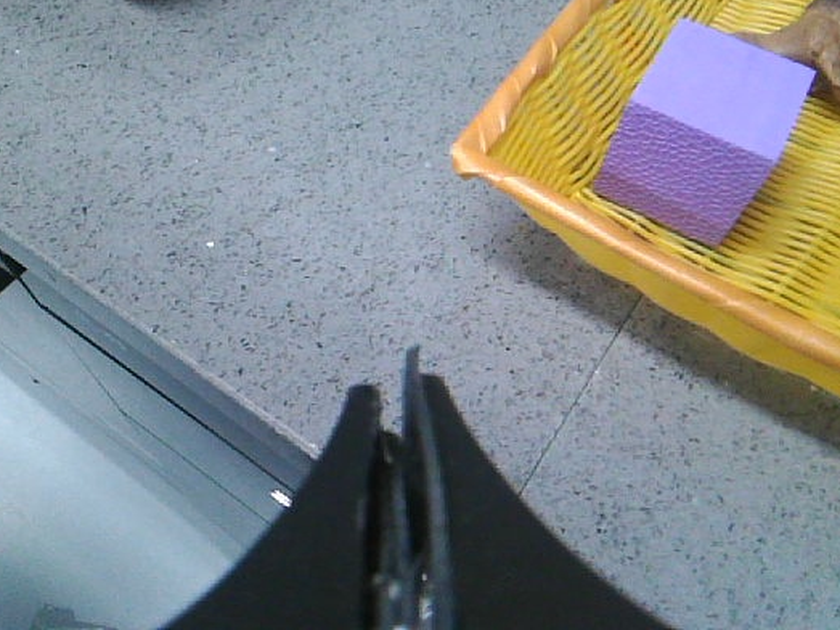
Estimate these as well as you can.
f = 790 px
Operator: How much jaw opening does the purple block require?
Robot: The span of the purple block from edge to edge is 0.058 m.
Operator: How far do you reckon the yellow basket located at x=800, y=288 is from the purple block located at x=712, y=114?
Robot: A string stretched from the yellow basket located at x=800, y=288 to the purple block located at x=712, y=114 would measure 0.089 m.
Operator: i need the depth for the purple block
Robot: The camera is separated from the purple block by 0.310 m.
